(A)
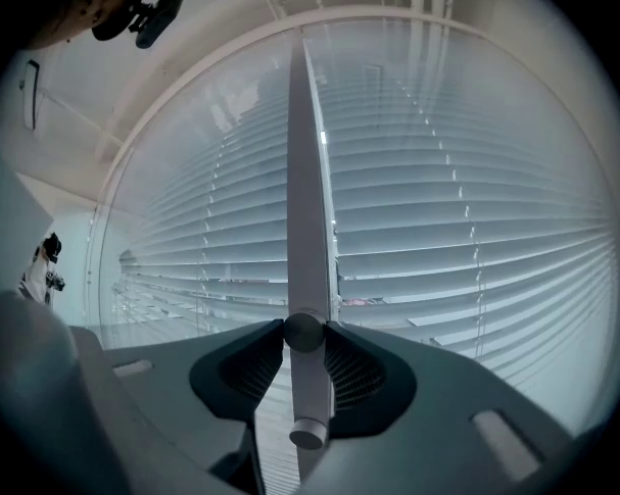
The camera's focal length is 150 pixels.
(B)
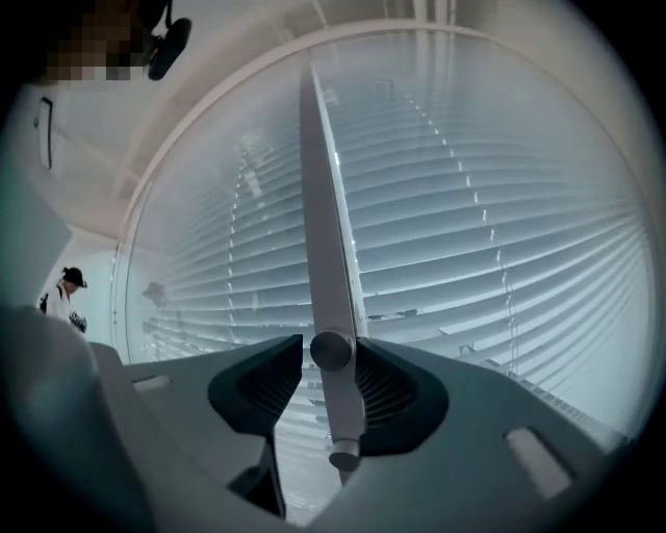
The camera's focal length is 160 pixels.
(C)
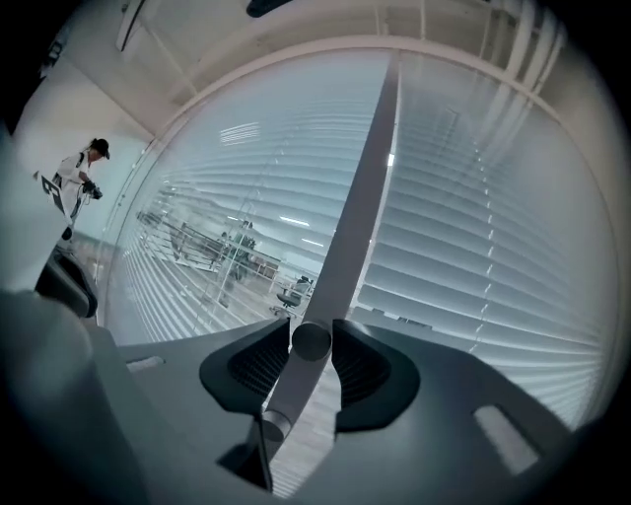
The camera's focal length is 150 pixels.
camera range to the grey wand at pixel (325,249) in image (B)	0.120 meters
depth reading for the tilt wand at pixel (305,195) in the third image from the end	0.121 meters
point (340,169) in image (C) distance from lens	0.195 meters
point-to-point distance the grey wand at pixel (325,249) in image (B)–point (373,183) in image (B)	0.100 meters
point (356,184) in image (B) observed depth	0.164 meters
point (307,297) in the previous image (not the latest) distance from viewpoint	0.166 meters
